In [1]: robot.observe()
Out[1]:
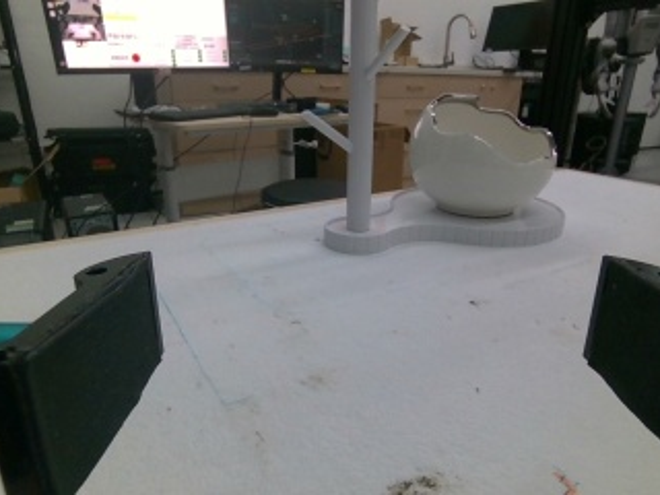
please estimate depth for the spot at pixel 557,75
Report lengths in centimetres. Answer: 222 cm
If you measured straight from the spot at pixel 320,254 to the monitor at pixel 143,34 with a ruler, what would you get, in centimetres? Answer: 150 cm
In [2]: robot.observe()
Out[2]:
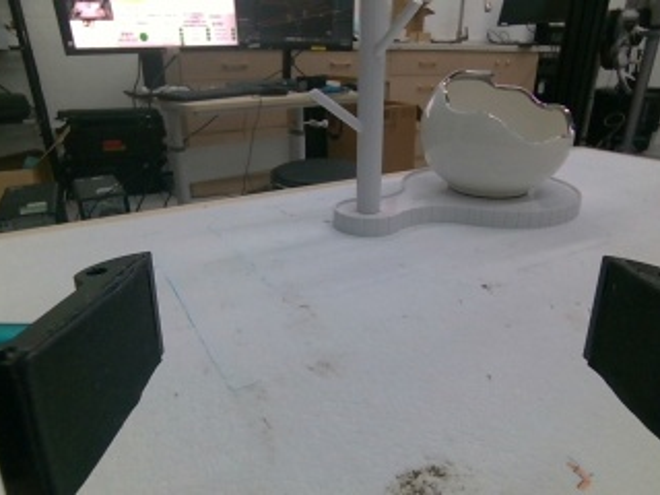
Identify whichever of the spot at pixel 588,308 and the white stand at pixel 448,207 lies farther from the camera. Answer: the white stand at pixel 448,207
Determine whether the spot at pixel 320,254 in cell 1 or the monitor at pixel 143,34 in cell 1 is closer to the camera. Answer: the spot at pixel 320,254 in cell 1
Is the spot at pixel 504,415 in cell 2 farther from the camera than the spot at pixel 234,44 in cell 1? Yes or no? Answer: no
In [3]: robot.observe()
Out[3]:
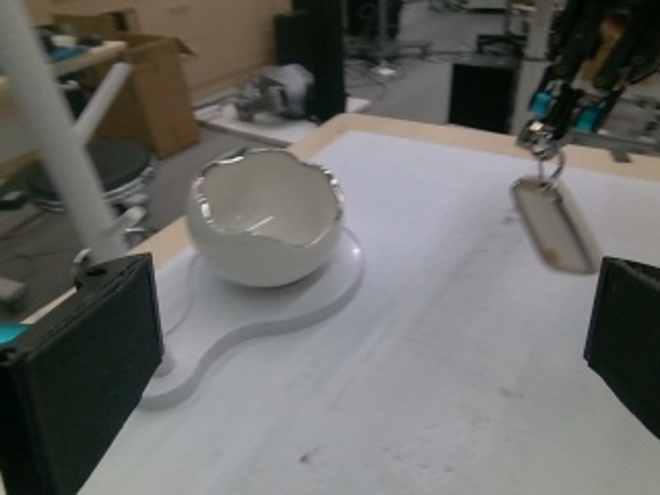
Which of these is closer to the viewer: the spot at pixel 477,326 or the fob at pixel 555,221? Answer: the spot at pixel 477,326
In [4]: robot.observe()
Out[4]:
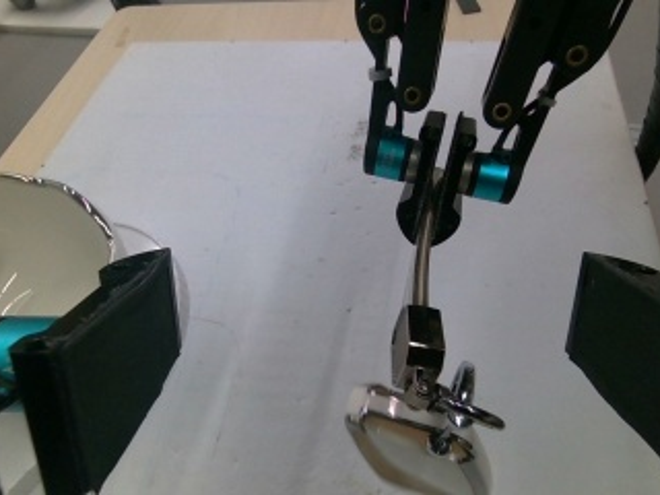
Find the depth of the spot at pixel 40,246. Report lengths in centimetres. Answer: 29 cm
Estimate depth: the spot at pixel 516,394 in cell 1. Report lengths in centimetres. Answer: 21 cm
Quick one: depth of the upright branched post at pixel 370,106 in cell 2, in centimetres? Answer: 34 cm
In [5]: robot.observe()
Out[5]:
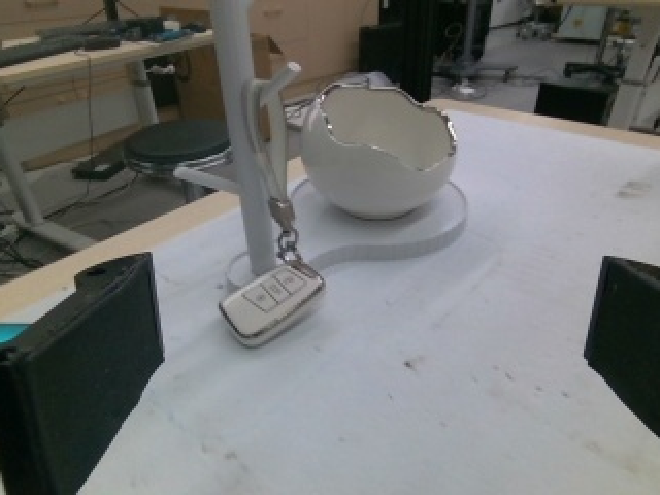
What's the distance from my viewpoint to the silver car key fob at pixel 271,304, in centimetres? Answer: 30 cm
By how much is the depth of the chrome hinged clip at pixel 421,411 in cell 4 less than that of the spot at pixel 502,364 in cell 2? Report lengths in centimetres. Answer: 11 cm
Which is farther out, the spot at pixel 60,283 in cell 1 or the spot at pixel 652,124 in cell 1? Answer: the spot at pixel 652,124 in cell 1
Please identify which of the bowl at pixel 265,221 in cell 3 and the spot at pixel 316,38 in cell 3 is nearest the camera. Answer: the bowl at pixel 265,221 in cell 3
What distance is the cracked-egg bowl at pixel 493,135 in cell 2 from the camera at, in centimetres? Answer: 36 cm
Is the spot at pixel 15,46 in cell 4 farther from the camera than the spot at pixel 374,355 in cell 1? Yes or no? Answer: yes
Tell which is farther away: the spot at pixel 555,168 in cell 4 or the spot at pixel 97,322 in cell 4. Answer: the spot at pixel 555,168 in cell 4
